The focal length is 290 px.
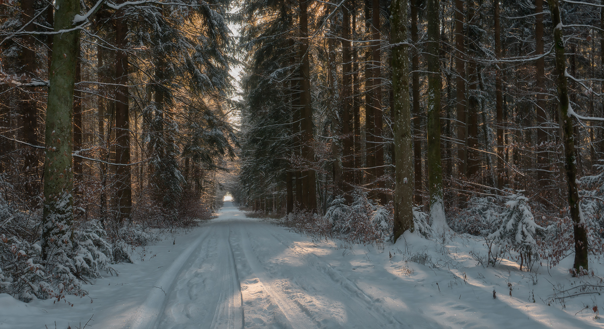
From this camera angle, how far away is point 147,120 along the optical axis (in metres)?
12.2

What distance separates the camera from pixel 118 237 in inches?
310

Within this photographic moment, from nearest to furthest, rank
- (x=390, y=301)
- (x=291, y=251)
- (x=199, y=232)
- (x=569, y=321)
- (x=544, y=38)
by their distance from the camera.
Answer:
(x=569, y=321), (x=390, y=301), (x=291, y=251), (x=544, y=38), (x=199, y=232)

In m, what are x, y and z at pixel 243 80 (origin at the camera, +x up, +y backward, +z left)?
(7.77, -27.23, 5.39)

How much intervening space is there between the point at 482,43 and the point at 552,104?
17.2 ft

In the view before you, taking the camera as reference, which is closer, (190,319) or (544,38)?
(190,319)

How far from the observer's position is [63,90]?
5465mm

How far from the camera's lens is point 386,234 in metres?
9.78

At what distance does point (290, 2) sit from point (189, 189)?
43.7ft

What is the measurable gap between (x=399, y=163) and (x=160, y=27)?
12.2 metres

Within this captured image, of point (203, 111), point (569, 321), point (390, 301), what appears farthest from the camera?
point (203, 111)

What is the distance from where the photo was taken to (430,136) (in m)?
9.91

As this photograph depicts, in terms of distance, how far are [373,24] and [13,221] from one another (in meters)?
14.2

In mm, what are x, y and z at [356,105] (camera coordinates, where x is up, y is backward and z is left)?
(3304, -16500, -3086)

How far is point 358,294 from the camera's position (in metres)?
4.81

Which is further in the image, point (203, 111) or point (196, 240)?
point (203, 111)

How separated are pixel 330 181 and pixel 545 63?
44.3 ft

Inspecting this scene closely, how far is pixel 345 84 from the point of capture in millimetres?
14492

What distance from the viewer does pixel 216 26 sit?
49.7ft

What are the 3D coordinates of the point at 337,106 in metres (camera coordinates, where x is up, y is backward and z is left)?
(2.93, -14.71, -1.78)

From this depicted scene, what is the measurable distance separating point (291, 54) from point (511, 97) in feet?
46.9

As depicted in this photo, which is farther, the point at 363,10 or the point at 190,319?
the point at 363,10

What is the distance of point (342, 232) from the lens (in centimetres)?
1182
